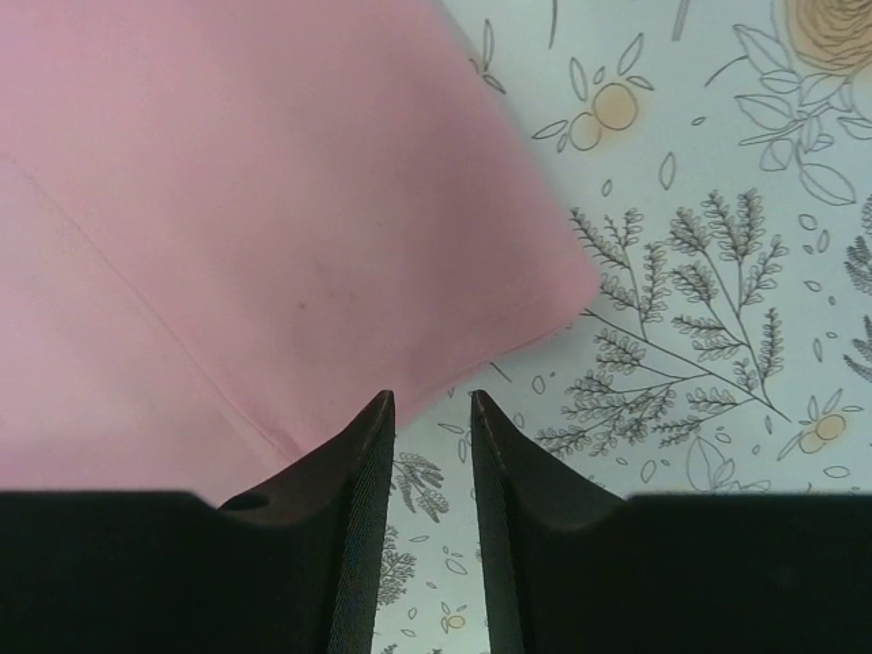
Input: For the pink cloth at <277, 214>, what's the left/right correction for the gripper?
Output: Left: 4.5cm.
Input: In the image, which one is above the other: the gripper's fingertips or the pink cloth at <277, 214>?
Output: The pink cloth at <277, 214>.
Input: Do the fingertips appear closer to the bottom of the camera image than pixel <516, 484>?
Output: No.
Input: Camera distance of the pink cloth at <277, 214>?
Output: 15.6cm.
